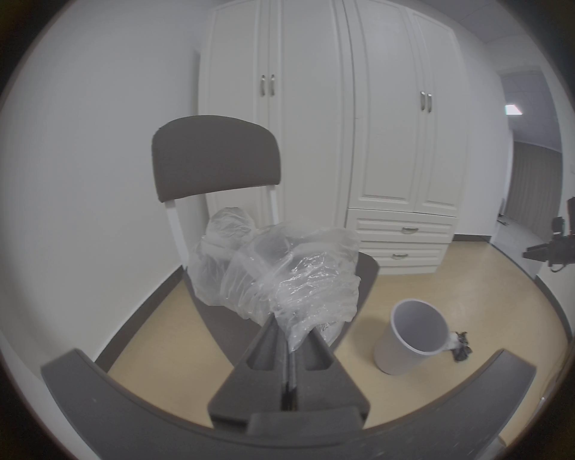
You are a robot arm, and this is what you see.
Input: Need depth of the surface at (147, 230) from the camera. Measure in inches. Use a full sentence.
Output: The camera sees the surface at (147, 230) at a depth of 25.0 in.
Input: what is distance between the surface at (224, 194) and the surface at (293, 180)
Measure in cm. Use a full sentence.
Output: Going straight from the surface at (224, 194) to the surface at (293, 180) covers 39.2 cm.
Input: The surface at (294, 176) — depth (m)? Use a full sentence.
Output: Measured from the camera, the surface at (294, 176) is 0.736 m away.
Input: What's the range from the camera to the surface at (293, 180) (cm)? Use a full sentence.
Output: From the viewpoint of this photo, the surface at (293, 180) is 74.5 cm away.
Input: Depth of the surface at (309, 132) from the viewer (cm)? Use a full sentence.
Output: The camera is separated from the surface at (309, 132) by 64.0 cm.
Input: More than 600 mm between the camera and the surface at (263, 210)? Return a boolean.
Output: true
